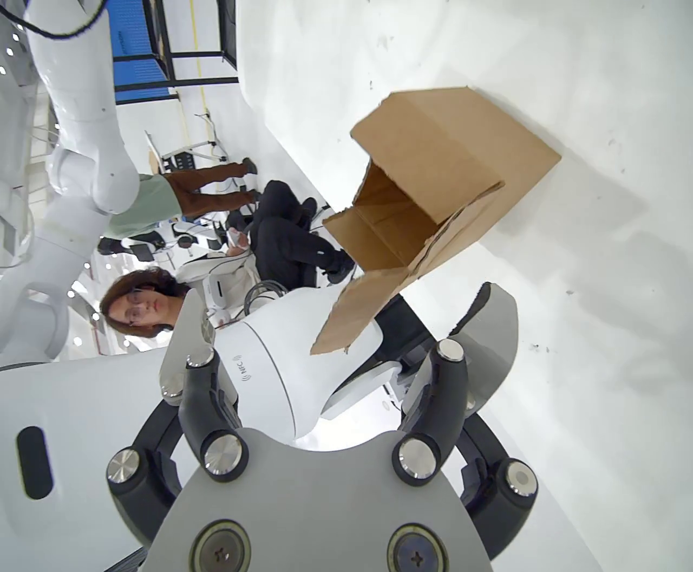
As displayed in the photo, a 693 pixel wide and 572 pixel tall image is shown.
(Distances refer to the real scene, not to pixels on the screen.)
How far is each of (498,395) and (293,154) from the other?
0.425 meters

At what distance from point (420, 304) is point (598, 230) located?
0.580 feet

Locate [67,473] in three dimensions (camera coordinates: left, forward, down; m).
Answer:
(0.255, 0.223, 0.188)

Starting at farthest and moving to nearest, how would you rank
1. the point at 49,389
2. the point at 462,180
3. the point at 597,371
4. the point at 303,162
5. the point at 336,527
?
the point at 303,162, the point at 49,389, the point at 597,371, the point at 462,180, the point at 336,527

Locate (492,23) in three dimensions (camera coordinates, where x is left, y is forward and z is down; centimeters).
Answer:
(-10.0, 14.6, -15.9)

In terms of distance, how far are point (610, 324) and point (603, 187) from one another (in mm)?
86

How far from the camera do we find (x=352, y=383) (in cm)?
40.7

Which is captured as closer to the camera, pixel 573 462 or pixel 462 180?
pixel 462 180

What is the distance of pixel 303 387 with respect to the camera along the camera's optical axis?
36.2 centimetres

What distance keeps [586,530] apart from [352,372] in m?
0.301

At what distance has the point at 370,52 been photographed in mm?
229

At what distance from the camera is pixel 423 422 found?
0.064 m

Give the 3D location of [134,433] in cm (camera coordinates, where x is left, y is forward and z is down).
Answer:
(21.6, 27.1, 16.9)

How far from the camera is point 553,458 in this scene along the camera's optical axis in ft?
0.704

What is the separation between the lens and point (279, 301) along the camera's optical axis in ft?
1.480

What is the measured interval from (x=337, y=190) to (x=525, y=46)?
0.244 meters

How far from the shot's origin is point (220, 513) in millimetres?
50

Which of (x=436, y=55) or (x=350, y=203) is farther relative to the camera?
(x=350, y=203)

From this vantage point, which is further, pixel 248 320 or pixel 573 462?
pixel 248 320

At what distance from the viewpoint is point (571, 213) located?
0.495 ft

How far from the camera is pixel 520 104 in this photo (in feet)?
0.501

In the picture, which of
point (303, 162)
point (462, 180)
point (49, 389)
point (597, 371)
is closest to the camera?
point (462, 180)

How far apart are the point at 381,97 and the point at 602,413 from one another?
0.315 metres
